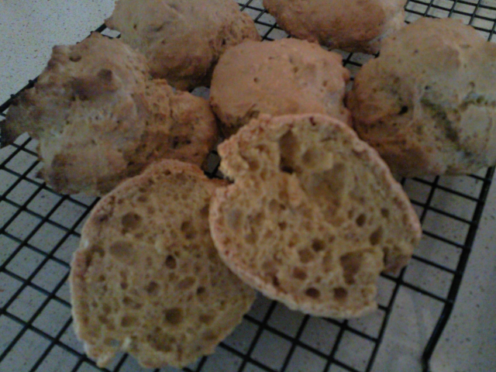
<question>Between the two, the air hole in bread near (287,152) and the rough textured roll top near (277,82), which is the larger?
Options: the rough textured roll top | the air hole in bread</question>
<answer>the rough textured roll top</answer>
